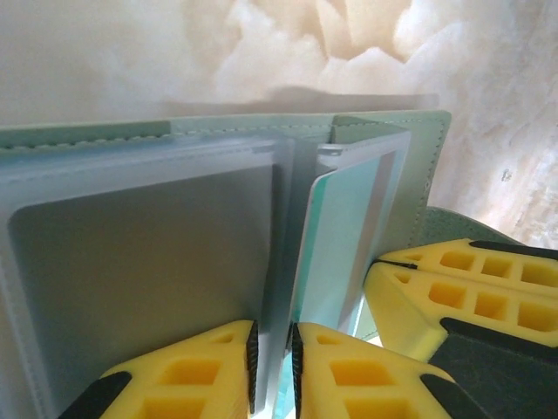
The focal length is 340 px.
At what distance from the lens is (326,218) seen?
0.304ft

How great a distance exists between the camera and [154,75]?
0.065 meters

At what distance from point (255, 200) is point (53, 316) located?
4.6cm

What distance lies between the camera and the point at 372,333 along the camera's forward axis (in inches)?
6.38

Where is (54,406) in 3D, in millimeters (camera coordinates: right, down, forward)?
(-44, 39, 68)

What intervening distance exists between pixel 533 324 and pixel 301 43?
10.3 cm

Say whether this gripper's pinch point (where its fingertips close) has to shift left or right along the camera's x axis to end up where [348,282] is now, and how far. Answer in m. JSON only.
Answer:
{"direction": "right", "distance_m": 0.025}

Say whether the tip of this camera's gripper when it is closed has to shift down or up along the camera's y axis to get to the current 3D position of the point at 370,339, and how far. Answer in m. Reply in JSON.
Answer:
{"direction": "down", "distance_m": 0.026}

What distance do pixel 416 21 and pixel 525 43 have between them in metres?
0.088

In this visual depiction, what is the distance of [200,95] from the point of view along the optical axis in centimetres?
7.2

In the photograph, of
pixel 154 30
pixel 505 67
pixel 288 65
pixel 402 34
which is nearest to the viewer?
pixel 154 30

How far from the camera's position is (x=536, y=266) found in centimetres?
11.2

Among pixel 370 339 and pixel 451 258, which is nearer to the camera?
pixel 451 258

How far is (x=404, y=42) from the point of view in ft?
0.343

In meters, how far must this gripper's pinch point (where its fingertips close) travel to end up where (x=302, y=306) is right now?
0.012

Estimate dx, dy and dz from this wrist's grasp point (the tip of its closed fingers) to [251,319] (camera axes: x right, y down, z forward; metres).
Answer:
(-0.007, -0.005, 0.000)

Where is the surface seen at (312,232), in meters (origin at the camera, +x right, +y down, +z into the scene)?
(0.010, 0.005, 0.090)

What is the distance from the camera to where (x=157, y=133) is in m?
0.068

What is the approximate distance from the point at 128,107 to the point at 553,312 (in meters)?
0.120

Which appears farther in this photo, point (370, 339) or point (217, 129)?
point (370, 339)

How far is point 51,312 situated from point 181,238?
27mm

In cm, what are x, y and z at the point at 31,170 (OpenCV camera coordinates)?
(-3.8, -0.7, 5.4)

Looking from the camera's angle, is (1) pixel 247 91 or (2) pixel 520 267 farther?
(2) pixel 520 267

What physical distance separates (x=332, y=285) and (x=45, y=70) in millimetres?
91

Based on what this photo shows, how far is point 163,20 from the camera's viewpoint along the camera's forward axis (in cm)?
6.3

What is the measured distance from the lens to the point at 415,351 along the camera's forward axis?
10.4cm

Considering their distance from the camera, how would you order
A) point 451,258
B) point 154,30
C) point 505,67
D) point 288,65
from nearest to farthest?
point 154,30 → point 288,65 → point 451,258 → point 505,67
